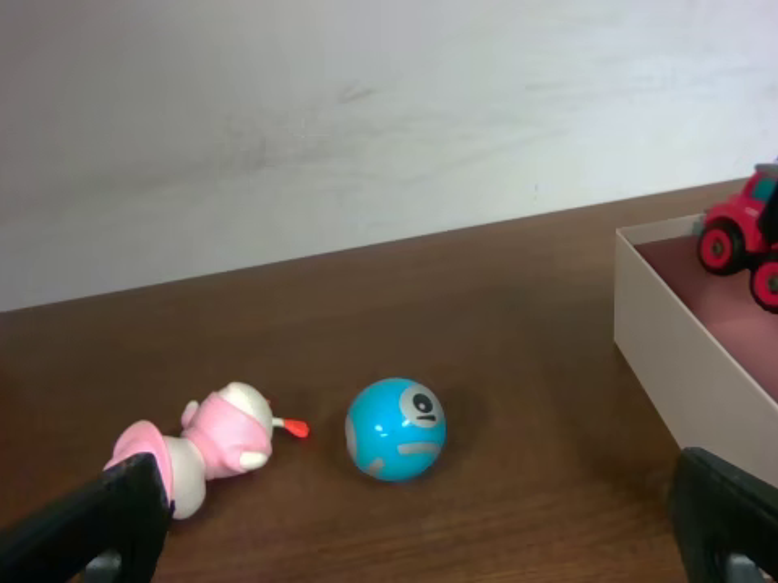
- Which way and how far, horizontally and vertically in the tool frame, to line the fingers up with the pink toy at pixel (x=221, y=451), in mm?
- Left 123 millimetres, then down 155 millimetres
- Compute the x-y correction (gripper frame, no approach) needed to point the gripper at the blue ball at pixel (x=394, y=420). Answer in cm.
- Left 1.5 centimetres, then down 11.7 centimetres
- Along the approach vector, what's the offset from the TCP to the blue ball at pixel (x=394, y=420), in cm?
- About 15.7 centimetres
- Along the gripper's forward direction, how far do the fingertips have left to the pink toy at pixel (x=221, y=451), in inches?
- About 6.8 inches
